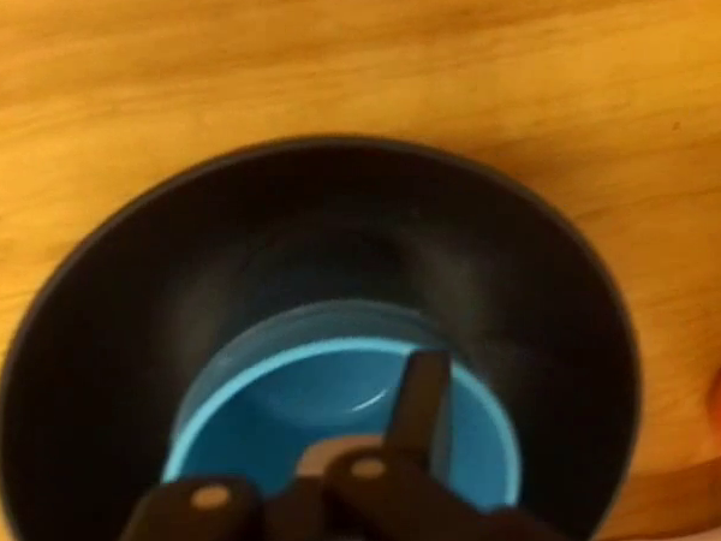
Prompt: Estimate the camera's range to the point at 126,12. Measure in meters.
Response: Estimated at 0.259m.

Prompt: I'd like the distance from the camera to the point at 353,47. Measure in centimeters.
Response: Approximately 26.7cm.

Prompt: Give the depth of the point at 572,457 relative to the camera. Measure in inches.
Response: 10.7in, roughly.

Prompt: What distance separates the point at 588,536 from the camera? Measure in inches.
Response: The point at 588,536 sits about 10.3in away.

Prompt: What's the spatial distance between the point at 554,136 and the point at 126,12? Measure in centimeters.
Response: Roughly 13.0cm.

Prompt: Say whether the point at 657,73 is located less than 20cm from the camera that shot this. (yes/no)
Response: no

